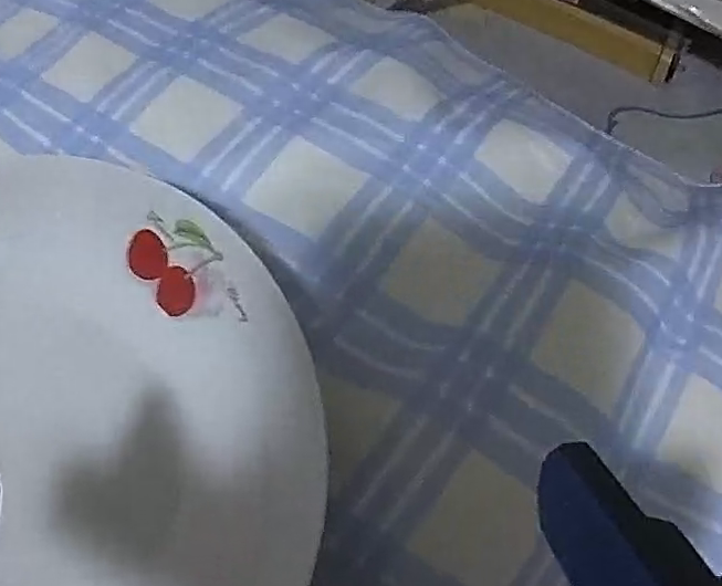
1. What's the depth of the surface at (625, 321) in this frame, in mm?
approx. 188 mm
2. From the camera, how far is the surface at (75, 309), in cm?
approx. 19.1 cm
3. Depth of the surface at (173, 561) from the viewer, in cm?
approx. 15.8 cm
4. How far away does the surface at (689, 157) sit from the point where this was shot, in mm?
approx. 722 mm
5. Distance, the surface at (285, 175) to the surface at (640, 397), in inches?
approx. 4.9 in
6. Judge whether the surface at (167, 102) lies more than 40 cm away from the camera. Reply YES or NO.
NO
